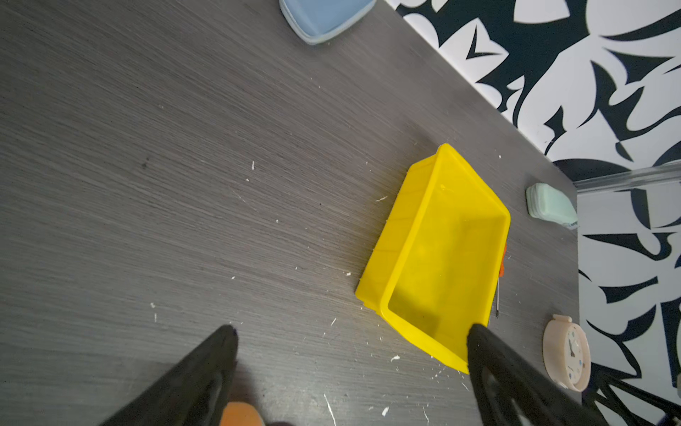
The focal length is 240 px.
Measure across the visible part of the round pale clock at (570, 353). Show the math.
True size ≈ 10.9 cm
Edge pixels: (542, 353), (590, 353)
Size in pixels = 590 - 542 = 48 px
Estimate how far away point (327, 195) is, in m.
0.324
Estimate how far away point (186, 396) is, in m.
0.067
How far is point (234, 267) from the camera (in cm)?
25.8
